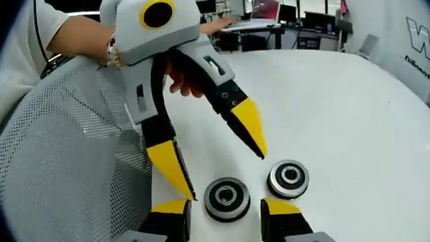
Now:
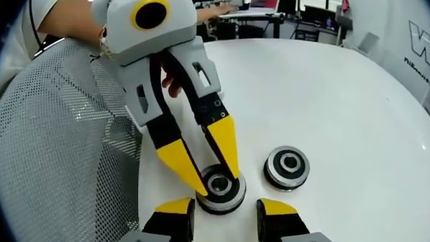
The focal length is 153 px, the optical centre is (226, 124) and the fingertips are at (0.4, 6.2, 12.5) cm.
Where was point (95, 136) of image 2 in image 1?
[105, 150]
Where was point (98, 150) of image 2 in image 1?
[110, 164]
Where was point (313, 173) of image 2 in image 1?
[313, 182]
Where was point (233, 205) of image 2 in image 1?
[239, 213]
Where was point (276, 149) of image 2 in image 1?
[278, 163]
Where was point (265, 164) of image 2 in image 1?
[268, 177]
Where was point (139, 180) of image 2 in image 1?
[152, 193]
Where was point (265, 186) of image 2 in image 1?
[268, 196]
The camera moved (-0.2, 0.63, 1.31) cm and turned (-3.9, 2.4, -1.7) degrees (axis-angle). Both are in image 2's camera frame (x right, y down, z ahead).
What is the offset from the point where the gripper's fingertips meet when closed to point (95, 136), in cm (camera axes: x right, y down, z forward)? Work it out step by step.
Match in image 1: (105, 150)
Lens distortion: too large to triangulate
Estimated depth ≈ 14.7 cm
Right of the camera ≈ -17.3 cm
Down from the camera ≈ 1.5 cm
Offset = (right, down, depth) - fingertips = (-17.3, 1.5, 14.7) - (0.4, 6.2, 12.5) = (-17.7, -4.7, 2.2) cm
Is that point where the fingertips would close? no
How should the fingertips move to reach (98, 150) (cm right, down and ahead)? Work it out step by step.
Match in image 1: (110, 164)
Lens distortion: too large to triangulate
Estimated depth ≈ 14.2 cm
Right of the camera ≈ -16.3 cm
Down from the camera ≈ 3.3 cm
Offset = (right, down, depth) - fingertips = (-16.3, 3.3, 14.2) - (0.4, 6.2, 12.5) = (-16.7, -2.9, 1.7) cm
Is that point where the fingertips would close? no
